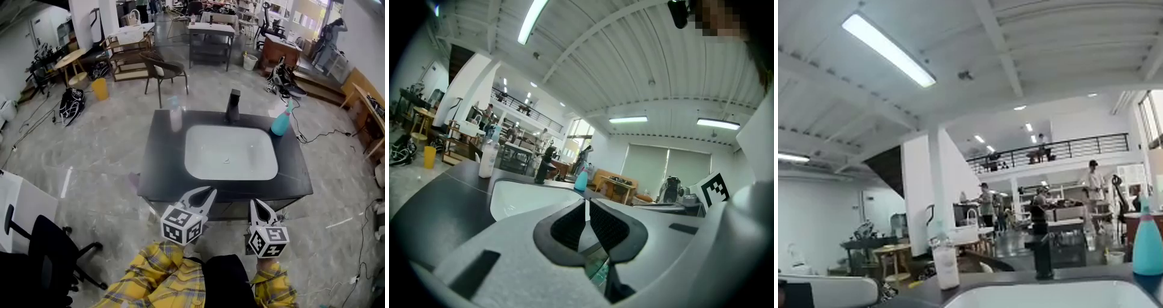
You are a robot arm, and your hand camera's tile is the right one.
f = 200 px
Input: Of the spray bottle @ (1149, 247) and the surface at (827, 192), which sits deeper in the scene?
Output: The surface at (827, 192) is deeper.
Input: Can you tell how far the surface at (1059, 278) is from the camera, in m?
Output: Maybe 0.420 m.
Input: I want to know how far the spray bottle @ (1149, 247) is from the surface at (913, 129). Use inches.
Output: Close to 152.5 in.
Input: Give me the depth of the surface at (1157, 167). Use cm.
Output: 360.8 cm.
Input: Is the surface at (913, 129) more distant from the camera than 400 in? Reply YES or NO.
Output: NO
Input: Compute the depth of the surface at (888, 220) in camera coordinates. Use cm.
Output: It's about 583.7 cm away.
